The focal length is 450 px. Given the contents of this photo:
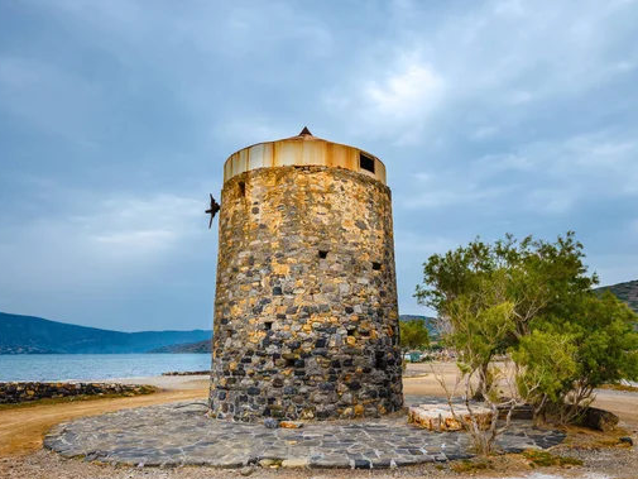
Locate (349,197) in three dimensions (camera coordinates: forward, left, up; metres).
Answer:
(11.29, -0.77, 1.06)

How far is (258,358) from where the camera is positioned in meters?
10.4

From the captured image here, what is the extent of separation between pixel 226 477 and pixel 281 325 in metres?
4.45

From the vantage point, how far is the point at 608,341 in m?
8.95

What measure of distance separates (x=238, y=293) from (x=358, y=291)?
297 centimetres

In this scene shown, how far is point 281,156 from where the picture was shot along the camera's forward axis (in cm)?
1137

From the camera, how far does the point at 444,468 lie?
6395 mm

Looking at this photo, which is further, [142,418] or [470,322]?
[142,418]

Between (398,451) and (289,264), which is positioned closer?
(398,451)

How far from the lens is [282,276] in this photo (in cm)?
1064

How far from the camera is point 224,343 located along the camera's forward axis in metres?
11.2

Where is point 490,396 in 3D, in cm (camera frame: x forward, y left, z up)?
(743, -290, -264)

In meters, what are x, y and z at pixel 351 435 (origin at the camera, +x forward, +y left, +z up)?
(8.43, -0.63, -3.72)

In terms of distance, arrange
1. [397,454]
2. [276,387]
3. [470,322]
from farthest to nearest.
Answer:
[276,387] → [470,322] → [397,454]

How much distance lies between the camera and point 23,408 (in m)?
15.0

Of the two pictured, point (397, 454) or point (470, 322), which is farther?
point (470, 322)

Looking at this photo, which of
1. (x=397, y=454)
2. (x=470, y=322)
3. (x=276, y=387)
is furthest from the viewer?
(x=276, y=387)

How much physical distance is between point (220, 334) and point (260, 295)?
173cm

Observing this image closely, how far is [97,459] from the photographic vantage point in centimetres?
699

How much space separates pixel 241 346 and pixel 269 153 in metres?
4.88

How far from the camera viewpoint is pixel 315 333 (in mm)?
10318

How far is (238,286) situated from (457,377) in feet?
18.7

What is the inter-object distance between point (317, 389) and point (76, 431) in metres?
5.06
